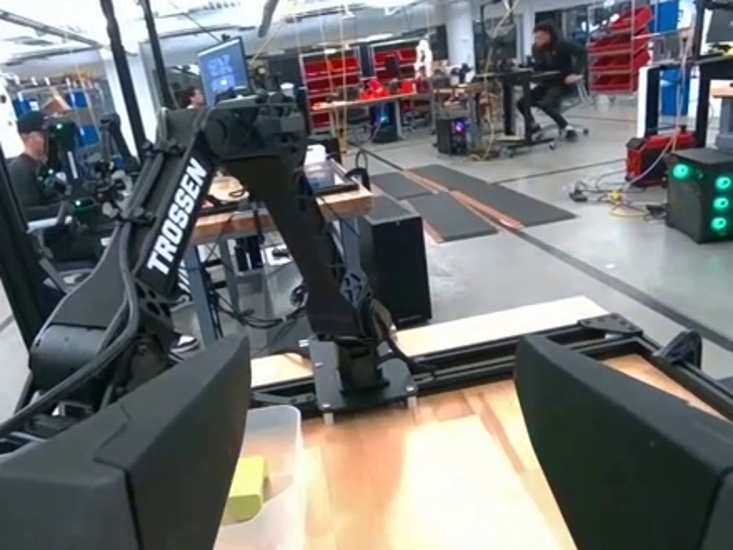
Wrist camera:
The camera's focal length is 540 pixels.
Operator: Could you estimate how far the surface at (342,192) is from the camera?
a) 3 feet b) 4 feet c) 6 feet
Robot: c) 6 feet
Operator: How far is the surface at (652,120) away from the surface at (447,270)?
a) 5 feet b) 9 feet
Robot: b) 9 feet
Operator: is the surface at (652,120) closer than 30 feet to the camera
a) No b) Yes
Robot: b) Yes
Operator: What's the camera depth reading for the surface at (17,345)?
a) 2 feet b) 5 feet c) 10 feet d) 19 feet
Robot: c) 10 feet
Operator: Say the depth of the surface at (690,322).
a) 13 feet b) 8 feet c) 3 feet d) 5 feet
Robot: b) 8 feet
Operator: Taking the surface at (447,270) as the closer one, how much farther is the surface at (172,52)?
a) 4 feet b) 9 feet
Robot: a) 4 feet
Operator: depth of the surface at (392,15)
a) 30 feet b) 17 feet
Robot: b) 17 feet
